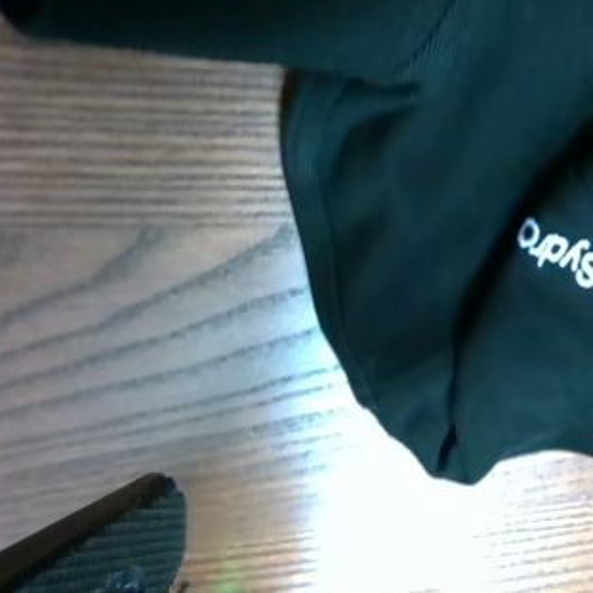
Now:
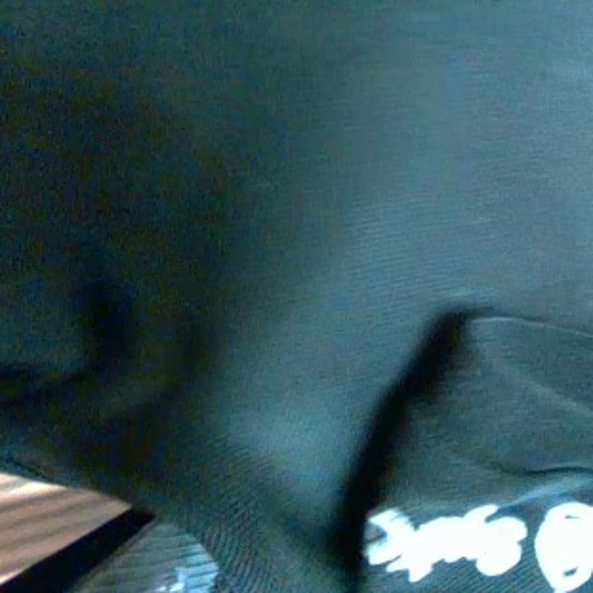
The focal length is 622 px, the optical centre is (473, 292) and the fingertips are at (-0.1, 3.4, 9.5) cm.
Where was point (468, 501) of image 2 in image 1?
[577, 229]
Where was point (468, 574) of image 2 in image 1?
[568, 279]
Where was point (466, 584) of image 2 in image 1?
[566, 285]
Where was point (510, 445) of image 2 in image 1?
out of view
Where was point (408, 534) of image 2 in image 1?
[540, 237]
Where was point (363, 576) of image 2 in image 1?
[513, 252]
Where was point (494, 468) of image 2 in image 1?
out of view
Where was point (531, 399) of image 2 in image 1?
out of view
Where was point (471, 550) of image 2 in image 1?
[573, 265]
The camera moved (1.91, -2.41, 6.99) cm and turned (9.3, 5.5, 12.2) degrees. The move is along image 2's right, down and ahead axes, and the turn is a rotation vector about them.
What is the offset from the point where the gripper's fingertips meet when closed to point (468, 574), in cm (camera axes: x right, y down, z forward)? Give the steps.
Same point in image 1: (568, 279)
Lens distortion: small
Corrected for the turn = (568, 279) rotated by (-9.3, -5.5, -12.2) degrees = (514, 366)
Shift in y = 366 - 574 = -208 px
Pixels from centre = 366 - 292 = 74 px
Depth = (focal length × move down - pixels from centre × move ahead) / shift = (622 × (-2.41) - 74 × 6.99) / (-208) = (-1499.02 - 517.26) / (-208) = -2016.28 / (-208) = 9.7 cm
Right of the camera = (x - centre x) × depth / focal length = (468 - 473) × 9.7 / 622 = -0.1 cm
Down from the camera = (y - centre y) × depth / focal length = (574 - 292) × 9.7 / 622 = 4.4 cm
From the fingertips = (right, down, depth) - fingertips = (-0.1, 4.4, 9.7) - (-0.1, 3.4, 9.5) = (0.0, 1.0, 0.2) cm
If I closed now, would that point be between the fingertips? maybe
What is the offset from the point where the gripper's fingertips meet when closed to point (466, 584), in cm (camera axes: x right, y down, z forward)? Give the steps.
Same point in image 1: (566, 285)
Lens distortion: small
Corrected for the turn = (566, 285) rotated by (-9.3, -5.5, -12.2) degrees = (514, 372)
Shift in y = 372 - 584 = -212 px
Pixels from centre = 372 - 292 = 80 px
Depth = (focal length × move down - pixels from centre × move ahead) / shift = (622 × (-2.41) - 80 × 6.99) / (-212) = (-1499.02 - 559.2) / (-212) = -2058.22 / (-212) = 9.7 cm
Right of the camera = (x - centre x) × depth / focal length = (466 - 473) × 9.7 / 622 = -0.1 cm
Down from the camera = (y - centre y) × depth / focal length = (584 - 292) × 9.7 / 622 = 4.6 cm
From the fingertips = (right, down, depth) - fingertips = (-0.1, 4.6, 9.7) - (-0.1, 3.4, 9.5) = (0.0, 1.2, 0.2) cm
If I closed now, would that point be between the fingertips? maybe
